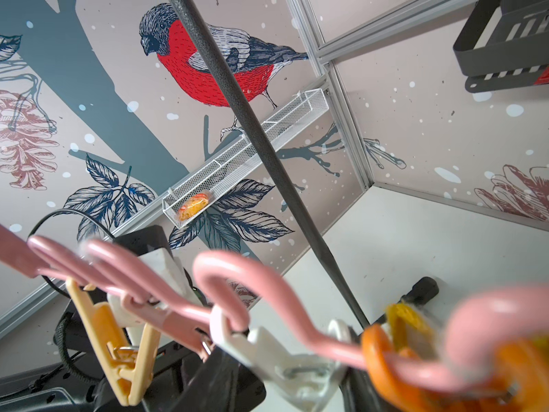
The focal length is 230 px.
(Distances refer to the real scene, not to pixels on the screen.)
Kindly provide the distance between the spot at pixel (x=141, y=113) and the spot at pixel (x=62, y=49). 15.0 cm
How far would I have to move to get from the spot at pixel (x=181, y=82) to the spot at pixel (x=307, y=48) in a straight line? 35.0 cm
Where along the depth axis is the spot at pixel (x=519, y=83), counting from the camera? 24.4 cm
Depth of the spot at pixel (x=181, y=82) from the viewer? 53.6 cm
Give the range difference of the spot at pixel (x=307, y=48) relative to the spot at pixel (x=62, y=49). 18.5 cm
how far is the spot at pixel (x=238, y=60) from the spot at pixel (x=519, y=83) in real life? 53.3 cm
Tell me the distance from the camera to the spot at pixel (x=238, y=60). 57.4 cm
